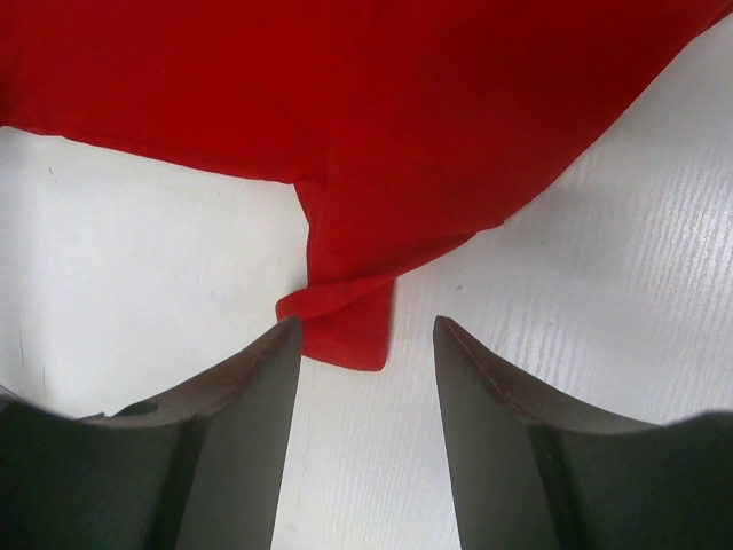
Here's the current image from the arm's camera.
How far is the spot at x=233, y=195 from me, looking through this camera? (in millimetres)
roughly 295 millimetres
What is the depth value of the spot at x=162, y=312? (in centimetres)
roughly 35.5 centimetres
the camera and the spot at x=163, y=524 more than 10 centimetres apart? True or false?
false
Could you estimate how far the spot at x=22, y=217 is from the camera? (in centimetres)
roughly 43.4 centimetres
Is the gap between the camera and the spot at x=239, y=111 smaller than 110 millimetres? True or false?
false
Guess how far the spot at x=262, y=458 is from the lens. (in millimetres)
roughly 99 millimetres
